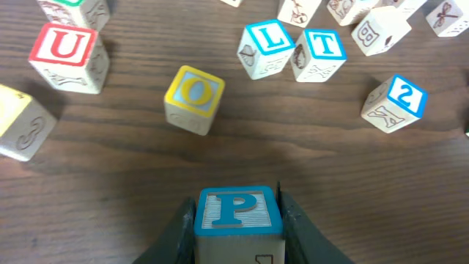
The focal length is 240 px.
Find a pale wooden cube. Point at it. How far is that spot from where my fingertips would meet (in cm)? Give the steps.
Where the fingertips would meet: pixel (231, 218), depth ≈ 9.5 cm
Pale wooden cube: pixel (69, 59), depth ≈ 13.8 cm
Forward = object depth - fingertip depth = 13.8 - 9.5 = 4.3 cm
Right of the fingertips ≈ -9.6 cm
Down from the fingertips ≈ -7.7 cm
Distance = √(forward² + right² + down²) = √(4.3² + (-9.6)² + (-7.7)²) = 13.0 cm
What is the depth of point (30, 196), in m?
0.135
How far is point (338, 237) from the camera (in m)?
0.157
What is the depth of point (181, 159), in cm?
15.9
